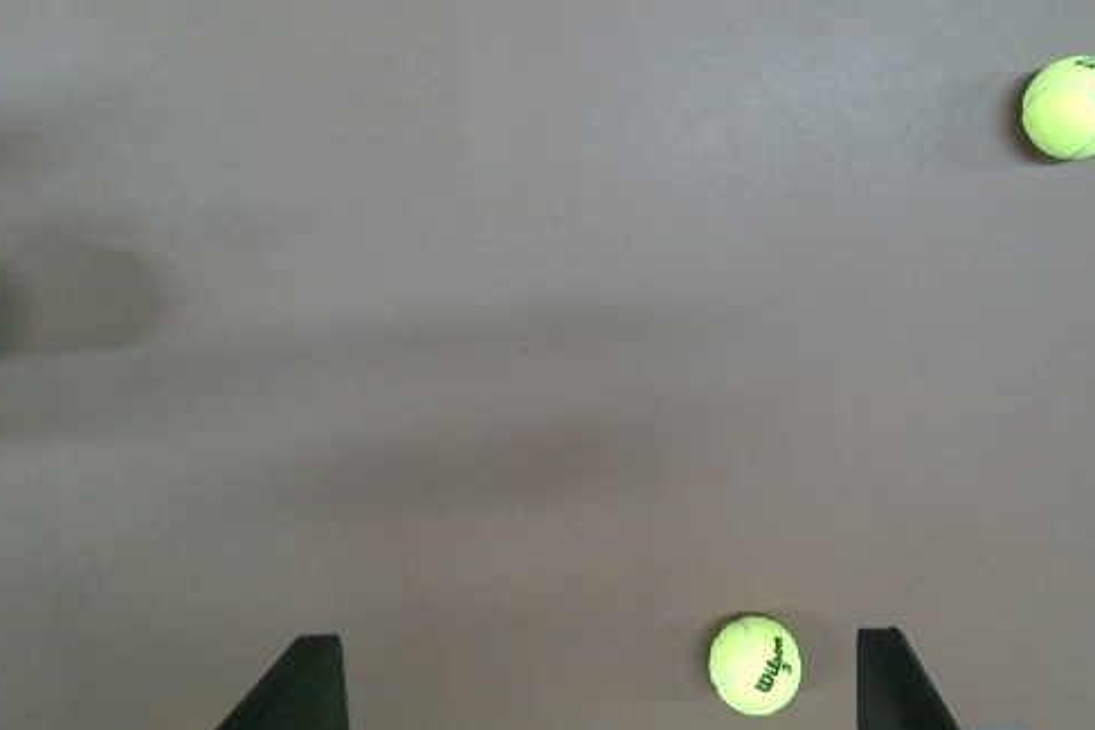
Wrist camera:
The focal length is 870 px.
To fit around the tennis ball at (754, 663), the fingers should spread 6.9 centimeters.
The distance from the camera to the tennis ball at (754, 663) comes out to 61.7 centimeters.
